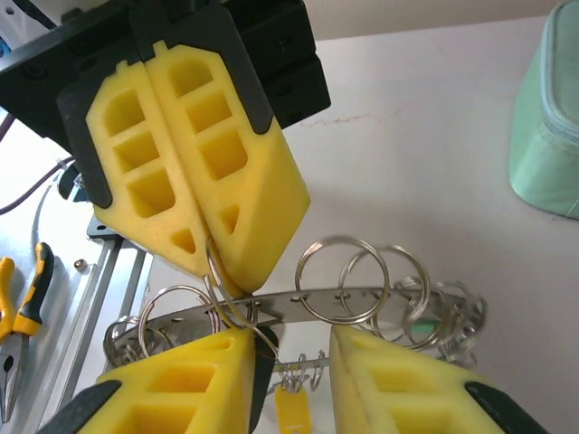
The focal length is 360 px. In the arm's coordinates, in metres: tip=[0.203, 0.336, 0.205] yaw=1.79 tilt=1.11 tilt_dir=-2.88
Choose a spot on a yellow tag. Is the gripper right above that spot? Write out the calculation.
Yellow tag: pixel (289, 412)
Going straight down, the gripper lands at: (315, 429)
Gap right in the image ≈ -0.017 m
Gap up in the image ≈ 0.009 m
Image right, in the arm's axes = (cos(yaw), sin(yaw)) = (cos(1.79), sin(1.79)) = (-0.217, 0.976)
Image up, in the arm's axes = (-sin(yaw), cos(yaw)) = (-0.976, -0.217)
Move = gap right · image right + gap up · image up = -0.017 · (-0.217, 0.976) + 0.009 · (-0.976, -0.217) = (-0.005, -0.019) m
Goal = tip + move = (0.203, 0.336) + (-0.005, -0.019) = (0.198, 0.317) m
Distance to move = √((-0.005)² + (-0.019)²) = 0.01965 m
Lined up (within 0.02 m)? 0.01965 < 0.02, so yes
